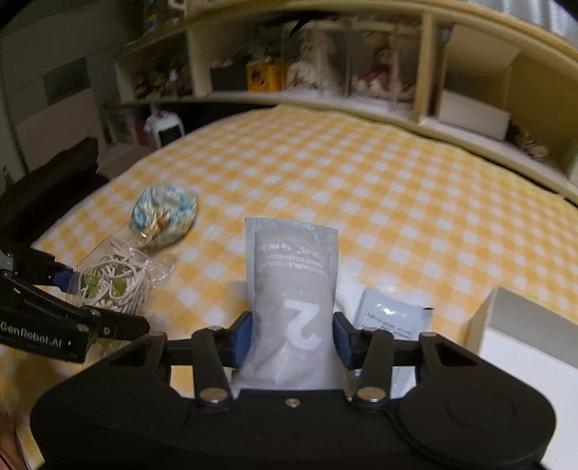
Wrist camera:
Of pixel <412, 184> and pixel <348, 130>, the more distant from the viewpoint is pixel <348, 130>.
Of pixel <340, 347> and pixel <338, 186>, the more distant from the viewpoint is pixel <338, 186>.
Of pixel <339, 191> and pixel <188, 201>, the more distant from the viewpoint is pixel <339, 191>.
Pixel <512, 256> lies at roughly 25.7 centimetres from the camera.
